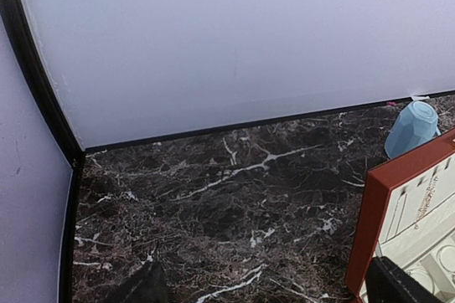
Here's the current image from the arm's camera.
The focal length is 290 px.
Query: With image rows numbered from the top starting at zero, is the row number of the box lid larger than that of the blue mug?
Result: Yes.
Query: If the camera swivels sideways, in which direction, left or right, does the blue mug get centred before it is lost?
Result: Right.
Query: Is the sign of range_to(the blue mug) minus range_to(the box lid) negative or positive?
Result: Positive.
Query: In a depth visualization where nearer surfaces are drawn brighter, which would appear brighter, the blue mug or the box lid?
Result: The box lid.
